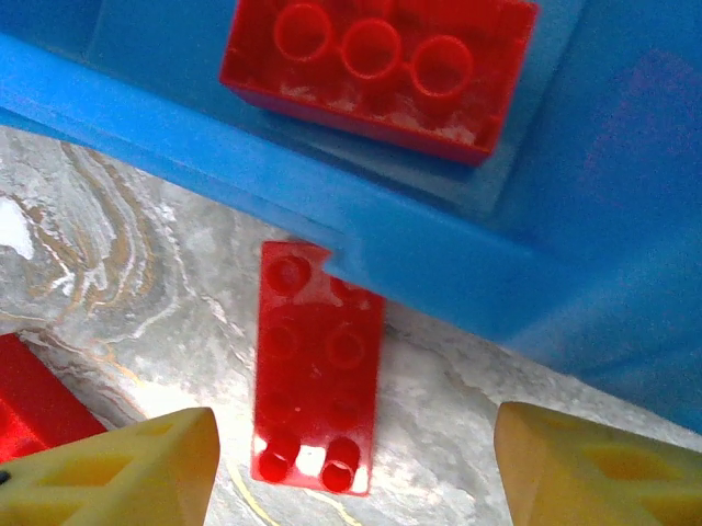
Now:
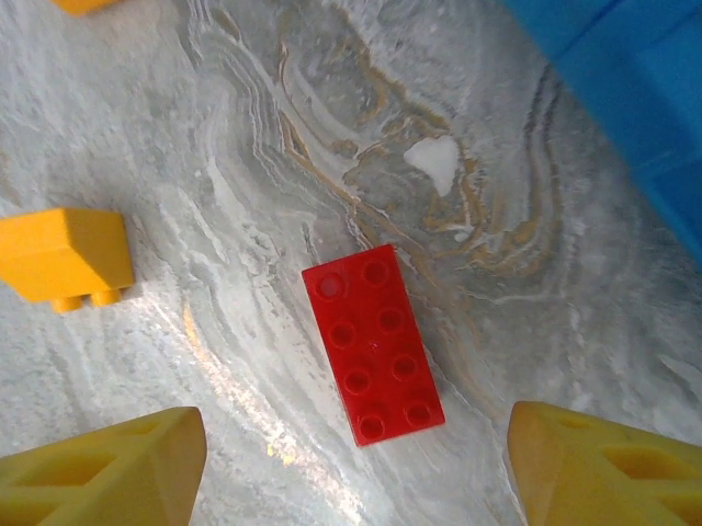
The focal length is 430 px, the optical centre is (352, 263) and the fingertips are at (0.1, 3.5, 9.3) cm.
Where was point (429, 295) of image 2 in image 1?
[74, 363]
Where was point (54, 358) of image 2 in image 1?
out of view
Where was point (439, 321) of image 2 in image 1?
[97, 384]
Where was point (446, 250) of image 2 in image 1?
[63, 309]
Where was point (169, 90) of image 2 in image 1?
out of view
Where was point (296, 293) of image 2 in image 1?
out of view
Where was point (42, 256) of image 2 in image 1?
out of view
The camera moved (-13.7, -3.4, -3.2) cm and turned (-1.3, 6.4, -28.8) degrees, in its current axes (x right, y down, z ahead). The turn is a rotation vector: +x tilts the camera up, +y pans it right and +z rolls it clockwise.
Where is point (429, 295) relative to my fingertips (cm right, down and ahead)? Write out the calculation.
Same point in image 1: (74, 363)
Lens distortion: small
With the camera's turn undone = (74, 363) rotated by (1.3, -6.4, 28.8) degrees = (-11, 190)
Parallax in x = -11 − 429 = -440 px
Pixels from centre = -11 − 352 = -363 px
Depth = (focal length × move right − pixels from centre × move ahead) ÷ parallax = (430 × (-13.7) − (-363) × (-3.2)) ÷ (-440) = (-5891 − 1161.6) ÷ (-440) = -7052.6 ÷ (-440) = 16.0 cm
Right of the camera = (x − centre x) × depth ÷ focal length = (429 − 352) × 16.0 ÷ 430 = 2.9 cm
Down from the camera = (y − centre y) × depth ÷ focal length = (295 − 263) × 16.0 ÷ 430 = 1.2 cm
Offset = (right, down, depth) − fingertips = (2.9, 1.2, 16.0) − (0.1, 3.5, 9.3) = (2.8, -2.3, 6.7) cm
Is that point where the fingertips would close? no
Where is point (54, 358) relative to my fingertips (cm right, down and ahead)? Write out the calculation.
Same point in image 1: out of view, so can't triangulate
Depth by eye ≈ 17.0 cm
Right of the camera ≈ -12.0 cm
Down from the camera ≈ 3.8 cm
Offset = (right, down, depth) − fingertips = (-12.0, 3.8, 17.0) − (0.1, 3.5, 9.3) = (-12.1, 0.3, 7.7) cm
Is that point where the fingertips would close? no
